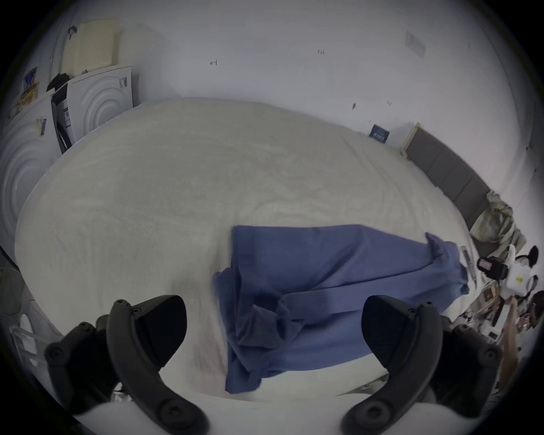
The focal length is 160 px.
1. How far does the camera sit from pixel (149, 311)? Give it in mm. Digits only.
47
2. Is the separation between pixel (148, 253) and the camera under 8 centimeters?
No
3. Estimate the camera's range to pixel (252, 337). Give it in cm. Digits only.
12.5
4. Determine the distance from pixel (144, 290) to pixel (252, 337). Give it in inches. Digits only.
4.9
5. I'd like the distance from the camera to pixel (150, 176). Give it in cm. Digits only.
23.2
